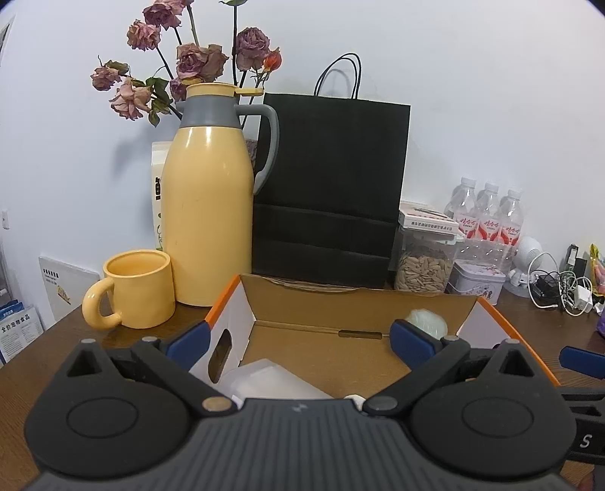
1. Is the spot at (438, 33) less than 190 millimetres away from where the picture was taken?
nope
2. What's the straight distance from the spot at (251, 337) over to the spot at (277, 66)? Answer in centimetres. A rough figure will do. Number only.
35
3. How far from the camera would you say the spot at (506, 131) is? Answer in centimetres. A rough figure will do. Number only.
46
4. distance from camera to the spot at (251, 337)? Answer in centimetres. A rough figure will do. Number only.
33
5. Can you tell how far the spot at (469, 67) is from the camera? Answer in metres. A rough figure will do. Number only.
0.43
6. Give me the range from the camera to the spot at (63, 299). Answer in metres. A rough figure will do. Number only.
0.81
